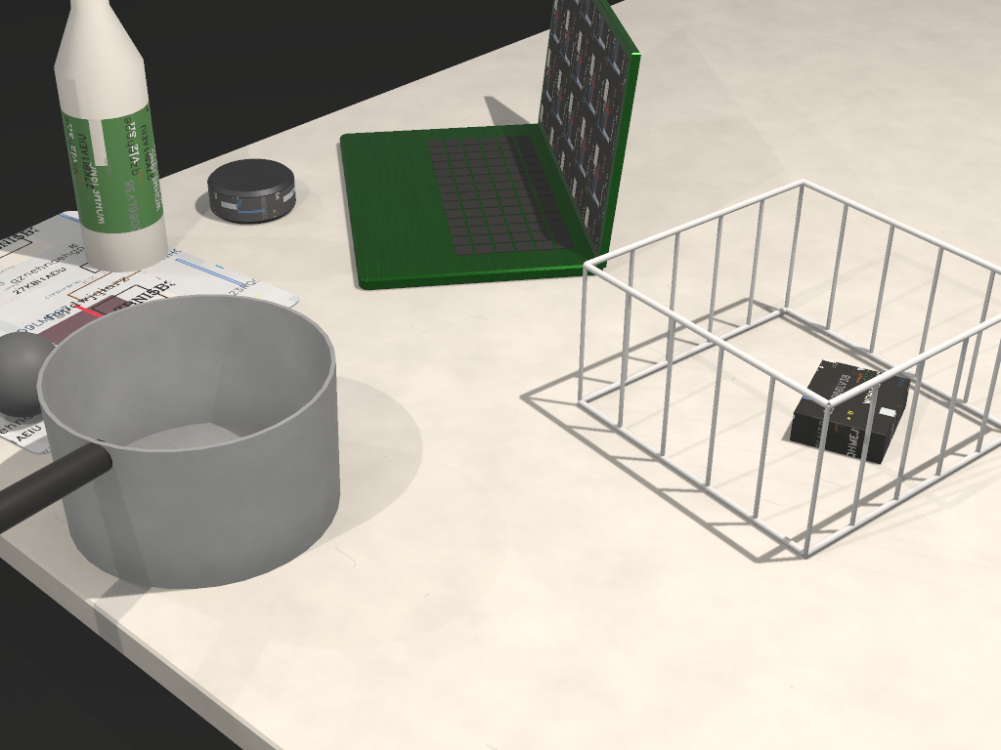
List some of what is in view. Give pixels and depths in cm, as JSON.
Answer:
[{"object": "box", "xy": [850, 411], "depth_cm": 110.8}, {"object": "laptop", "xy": [502, 174], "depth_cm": 149.5}]

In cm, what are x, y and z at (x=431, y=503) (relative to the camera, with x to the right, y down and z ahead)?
(-5.0, 9.3, 105.4)

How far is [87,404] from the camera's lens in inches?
41.63

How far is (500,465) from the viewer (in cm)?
109.3

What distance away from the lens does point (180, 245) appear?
1.39 meters

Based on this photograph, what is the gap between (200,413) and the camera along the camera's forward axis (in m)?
1.12

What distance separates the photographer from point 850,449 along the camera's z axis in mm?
1102

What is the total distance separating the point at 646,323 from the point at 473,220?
23.1 centimetres

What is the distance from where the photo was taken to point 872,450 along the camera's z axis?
109.4cm

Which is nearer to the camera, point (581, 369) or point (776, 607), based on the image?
point (776, 607)

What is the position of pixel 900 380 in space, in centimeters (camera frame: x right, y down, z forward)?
(31.5, 0.4, 114.5)

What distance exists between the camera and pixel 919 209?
1462 millimetres

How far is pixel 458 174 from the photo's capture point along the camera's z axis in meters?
1.50

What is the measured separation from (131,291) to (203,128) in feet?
7.00

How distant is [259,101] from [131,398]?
2513mm

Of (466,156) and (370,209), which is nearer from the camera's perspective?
(370,209)

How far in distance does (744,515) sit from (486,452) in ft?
0.66

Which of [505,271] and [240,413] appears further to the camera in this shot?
[505,271]
